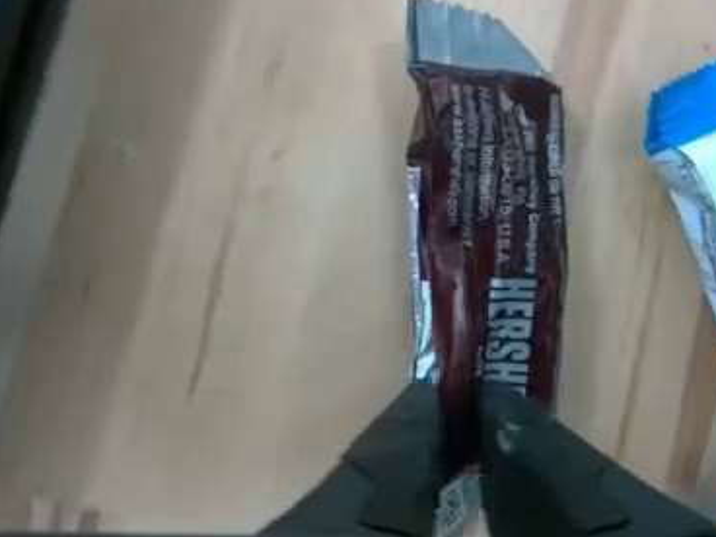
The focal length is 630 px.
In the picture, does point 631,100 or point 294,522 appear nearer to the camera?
point 294,522

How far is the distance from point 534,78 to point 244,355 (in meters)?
0.072

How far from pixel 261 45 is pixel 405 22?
0.086 feet

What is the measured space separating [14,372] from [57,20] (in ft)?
0.193

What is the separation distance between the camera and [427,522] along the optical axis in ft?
0.204

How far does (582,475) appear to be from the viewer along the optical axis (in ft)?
0.222

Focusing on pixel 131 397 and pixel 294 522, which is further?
pixel 131 397

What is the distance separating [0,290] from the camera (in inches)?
4.29

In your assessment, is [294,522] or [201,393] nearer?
[294,522]

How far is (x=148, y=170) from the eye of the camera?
112mm

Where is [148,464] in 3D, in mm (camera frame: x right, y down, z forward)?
(-36, 34, 111)

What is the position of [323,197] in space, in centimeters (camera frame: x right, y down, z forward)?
(-0.6, -1.3, 11.5)

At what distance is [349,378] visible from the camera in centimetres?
11.4

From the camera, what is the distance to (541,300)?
104 mm

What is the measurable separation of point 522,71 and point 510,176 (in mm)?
22

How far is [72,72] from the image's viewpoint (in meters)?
0.111

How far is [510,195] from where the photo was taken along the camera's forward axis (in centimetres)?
10.6

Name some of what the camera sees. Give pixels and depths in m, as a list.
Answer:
- dark brown bar [489, 281]: 0.102 m
